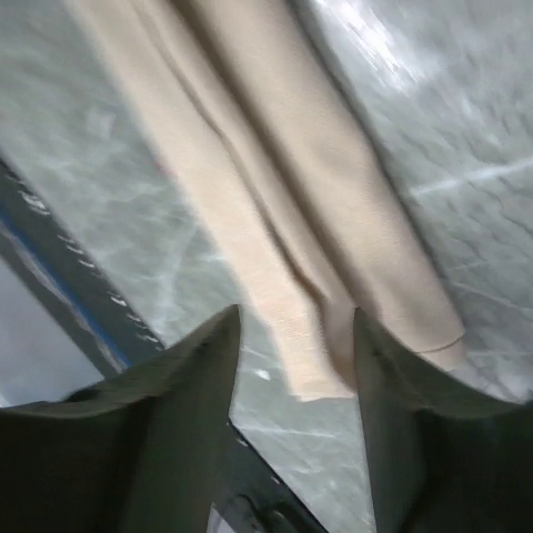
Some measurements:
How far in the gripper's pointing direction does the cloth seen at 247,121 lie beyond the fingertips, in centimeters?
8.1 centimeters.
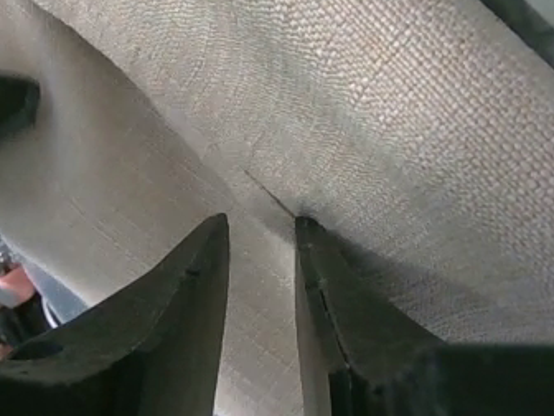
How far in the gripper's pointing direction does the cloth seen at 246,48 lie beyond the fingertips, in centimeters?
0.6 centimeters.
